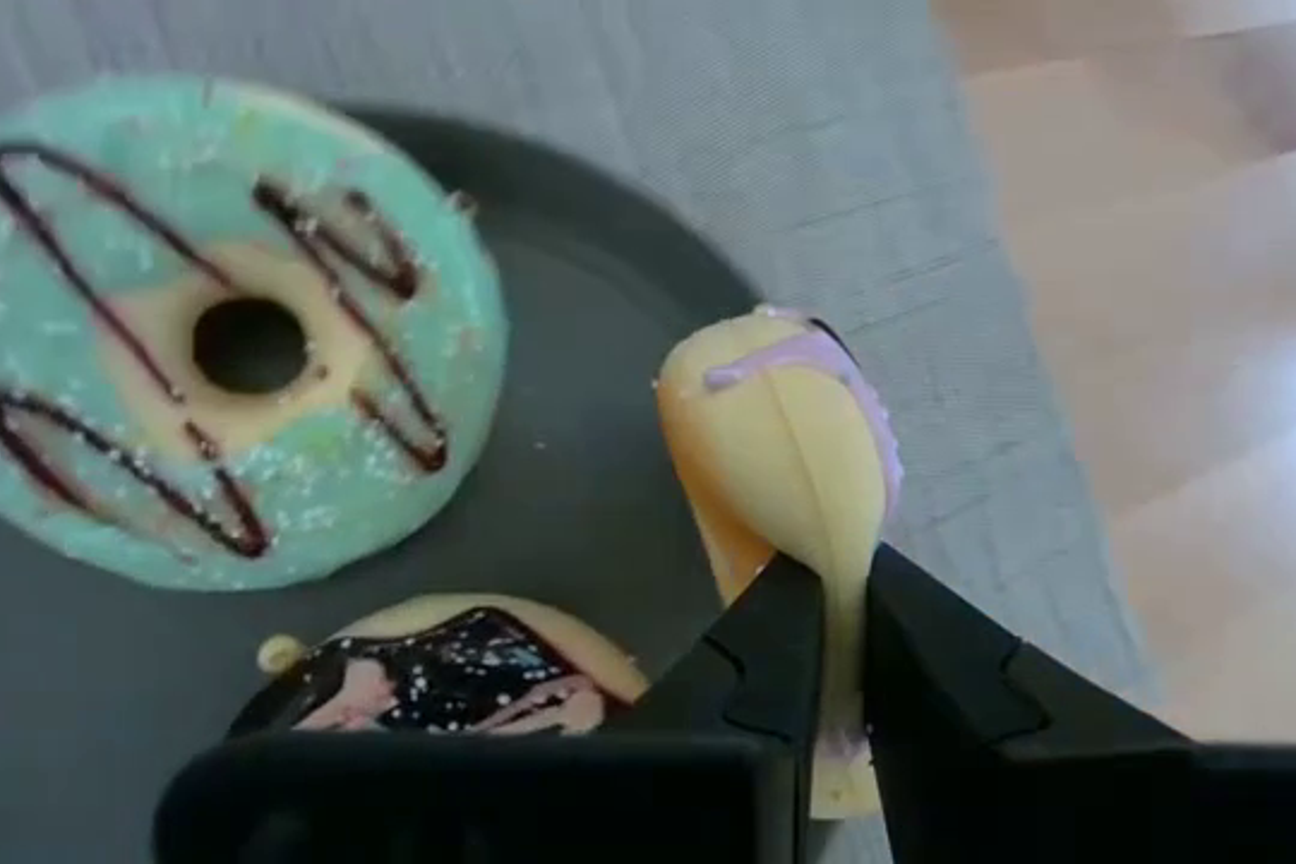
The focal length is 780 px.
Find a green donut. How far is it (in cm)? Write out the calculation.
Position in the image: (214, 361)
Edge pixels: (235, 85), (235, 589)
Size in pixels = 589 - 85 = 504 px
True size ~ 8.0 cm
Distance from the camera = focal length * true size / size in pixels = 780 * 8.0 / 504 = 12.4 cm
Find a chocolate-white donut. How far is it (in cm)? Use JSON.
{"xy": [430, 673], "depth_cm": 13.0}
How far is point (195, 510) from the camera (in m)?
0.120
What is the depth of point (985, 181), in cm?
22.9
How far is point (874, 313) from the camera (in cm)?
20.9
